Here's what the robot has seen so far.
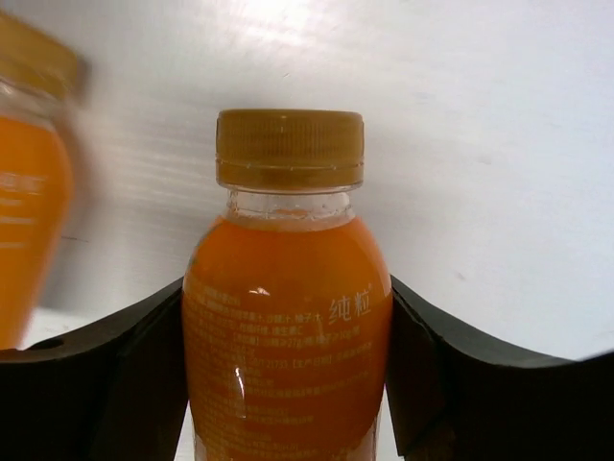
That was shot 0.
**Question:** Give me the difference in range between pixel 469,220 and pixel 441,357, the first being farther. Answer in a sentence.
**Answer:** That's about 11.9 centimetres.

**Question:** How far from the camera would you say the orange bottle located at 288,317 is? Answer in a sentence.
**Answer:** The depth is 8.7 centimetres.

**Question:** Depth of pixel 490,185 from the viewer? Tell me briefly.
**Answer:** Around 18.8 centimetres.

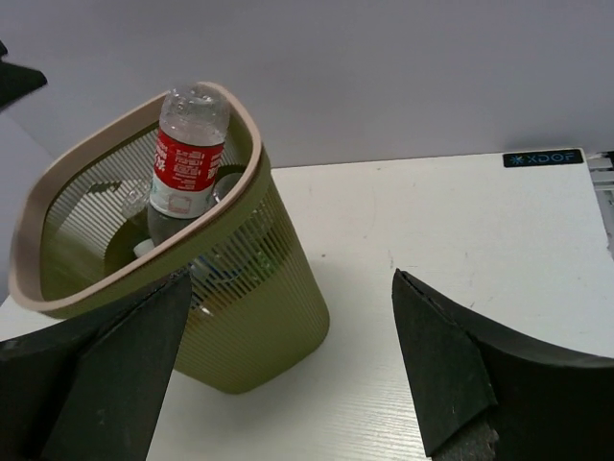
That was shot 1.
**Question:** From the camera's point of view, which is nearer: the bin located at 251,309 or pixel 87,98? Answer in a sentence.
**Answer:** It's the bin located at 251,309.

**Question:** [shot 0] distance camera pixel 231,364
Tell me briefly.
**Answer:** 9.1 centimetres, roughly.

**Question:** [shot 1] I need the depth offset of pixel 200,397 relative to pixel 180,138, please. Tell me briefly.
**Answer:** Roughly 17.4 centimetres farther from the camera.

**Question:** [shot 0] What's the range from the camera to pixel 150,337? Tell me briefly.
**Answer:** Depth: 9.2 centimetres.

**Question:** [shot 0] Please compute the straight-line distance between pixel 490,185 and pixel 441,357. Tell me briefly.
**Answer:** Roughly 13.9 centimetres.

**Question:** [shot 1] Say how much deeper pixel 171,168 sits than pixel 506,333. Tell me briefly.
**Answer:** Around 28.3 centimetres deeper.

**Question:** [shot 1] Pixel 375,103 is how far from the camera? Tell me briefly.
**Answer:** 62.0 centimetres or so.

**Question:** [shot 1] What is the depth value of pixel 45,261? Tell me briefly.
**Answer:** Roughly 36.5 centimetres.

